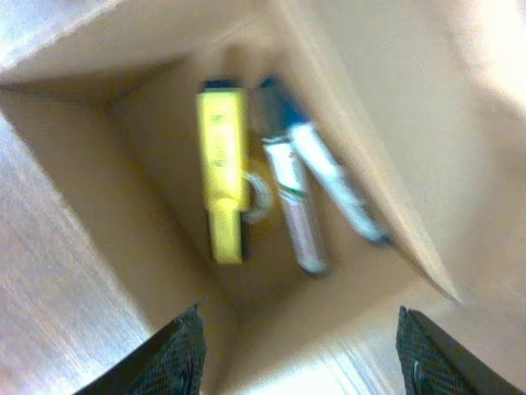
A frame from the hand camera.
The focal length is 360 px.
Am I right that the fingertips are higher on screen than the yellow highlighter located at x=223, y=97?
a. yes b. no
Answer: b
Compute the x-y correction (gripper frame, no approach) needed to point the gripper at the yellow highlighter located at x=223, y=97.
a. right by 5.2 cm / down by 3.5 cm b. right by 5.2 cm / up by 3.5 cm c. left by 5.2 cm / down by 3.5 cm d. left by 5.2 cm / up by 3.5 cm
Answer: d
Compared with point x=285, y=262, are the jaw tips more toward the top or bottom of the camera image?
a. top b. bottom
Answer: b
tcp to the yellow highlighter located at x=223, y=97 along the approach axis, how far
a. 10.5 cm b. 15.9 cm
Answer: b
